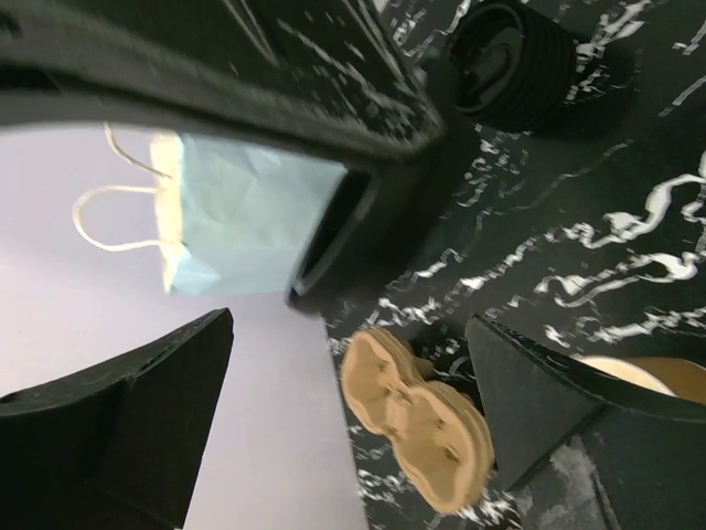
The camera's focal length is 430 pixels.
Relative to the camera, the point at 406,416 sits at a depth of forty-four centimetres.
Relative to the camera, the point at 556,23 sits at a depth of thirty-three centimetres.
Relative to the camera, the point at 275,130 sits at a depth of nine centimetres.
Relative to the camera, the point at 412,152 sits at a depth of nine centimetres.
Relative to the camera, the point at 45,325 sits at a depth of fifty-five centimetres.
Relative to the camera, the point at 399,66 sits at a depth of nine centimetres.
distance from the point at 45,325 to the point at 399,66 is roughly sixty-two centimetres
